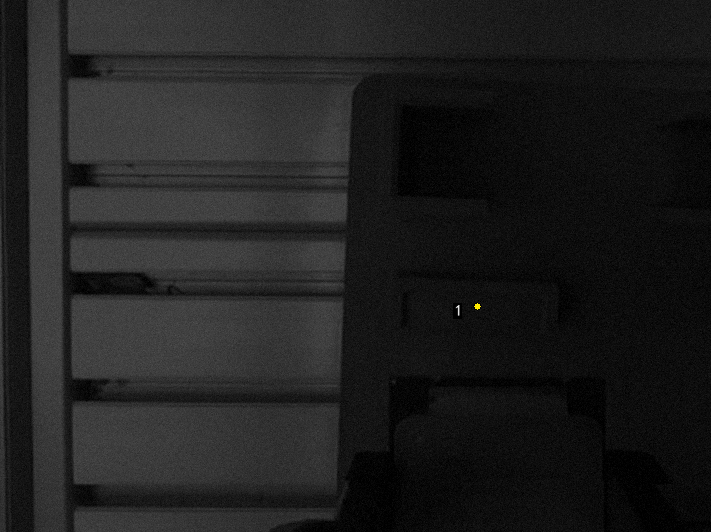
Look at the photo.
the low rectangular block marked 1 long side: 2.2 inches
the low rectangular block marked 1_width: 0.7 inches
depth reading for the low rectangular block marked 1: 9.9 inches
